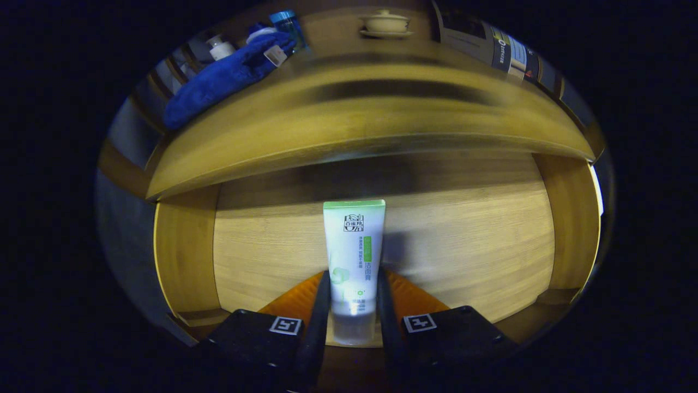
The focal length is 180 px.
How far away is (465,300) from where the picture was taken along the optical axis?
0.488ft

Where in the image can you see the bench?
(349,125)

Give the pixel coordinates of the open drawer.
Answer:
[463, 240]

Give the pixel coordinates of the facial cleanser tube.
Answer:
[353, 256]

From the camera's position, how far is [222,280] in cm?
20.1
